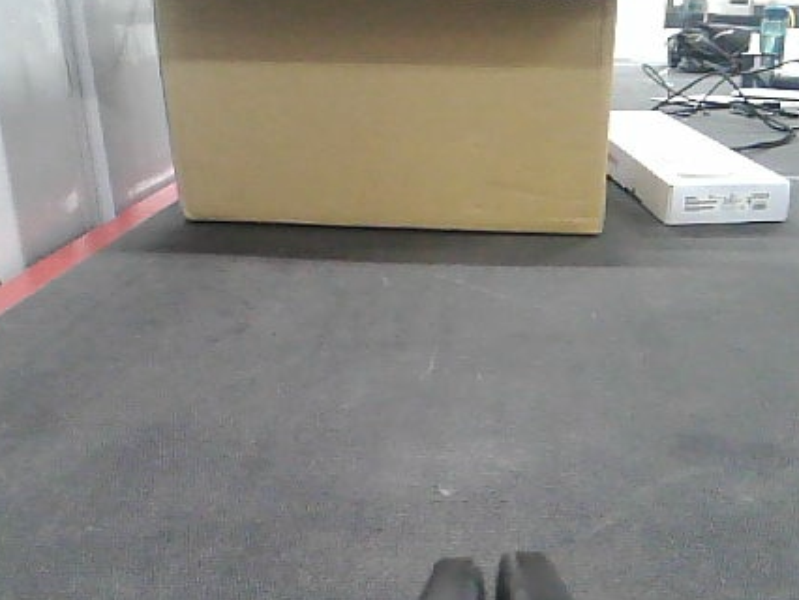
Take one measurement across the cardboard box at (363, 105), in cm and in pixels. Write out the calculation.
Physical size ≈ 45.2 cm
Edges: (167, 105), (608, 105)
Size in the image = 608 − 167 = 441 px
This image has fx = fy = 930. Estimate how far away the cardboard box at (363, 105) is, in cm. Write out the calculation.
Depth = focal length × physical size / size in the image = 930 × 45.2 / 441 = 95.3 cm
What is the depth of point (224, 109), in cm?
96.1
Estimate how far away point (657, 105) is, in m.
2.006
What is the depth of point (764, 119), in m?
1.815
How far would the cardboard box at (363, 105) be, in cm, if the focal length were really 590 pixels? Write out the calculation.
Depth = focal length × physical size / size in the image = 590 × 45.2 / 441 = 60.5 cm
